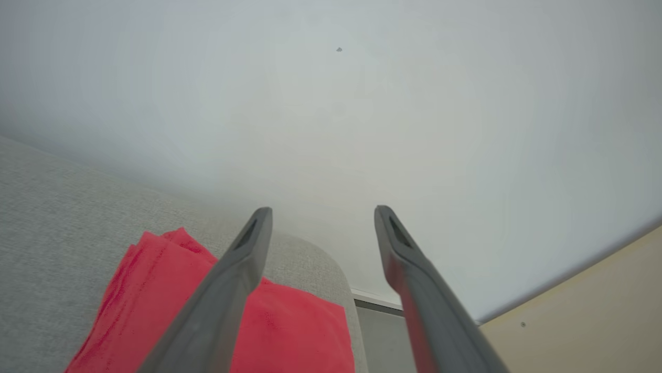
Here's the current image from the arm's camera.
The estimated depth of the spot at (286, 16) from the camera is 11.9 in.
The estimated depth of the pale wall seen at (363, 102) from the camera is 15.1 in.
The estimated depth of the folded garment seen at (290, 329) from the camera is 8.8 in.
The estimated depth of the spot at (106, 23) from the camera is 11.0 in.
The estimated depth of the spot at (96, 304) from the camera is 6.8 in.
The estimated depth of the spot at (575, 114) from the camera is 17.3 in.
